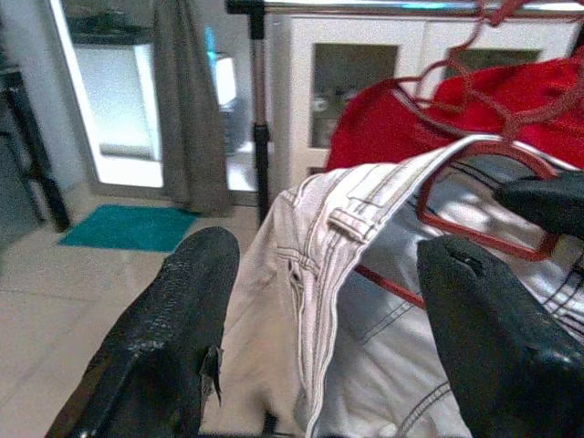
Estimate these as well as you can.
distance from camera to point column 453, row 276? Seen from the camera, point column 453, row 276 lies at a depth of 8.2 cm.
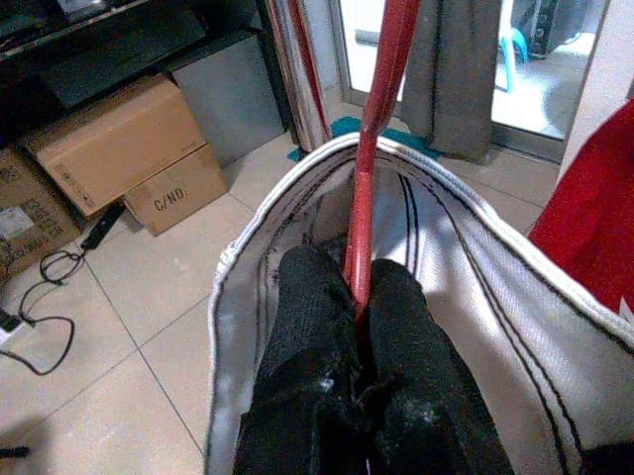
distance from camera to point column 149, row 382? Seen from the camera, point column 149, row 382 lies at a depth of 96.2 cm.
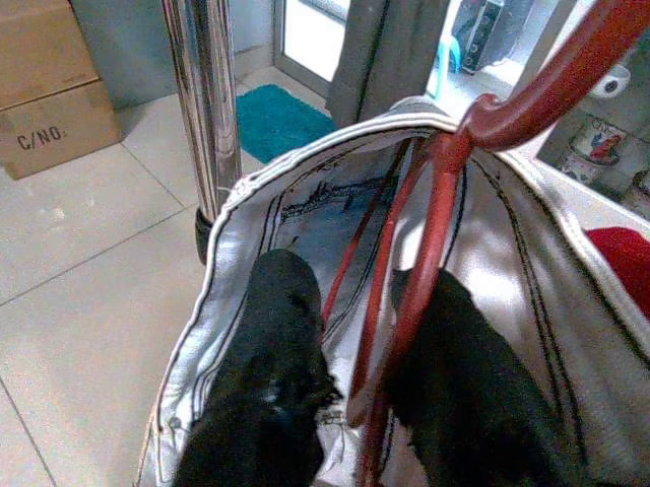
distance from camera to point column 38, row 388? Seen from the camera, point column 38, row 388 lies at a depth of 81.3 cm.
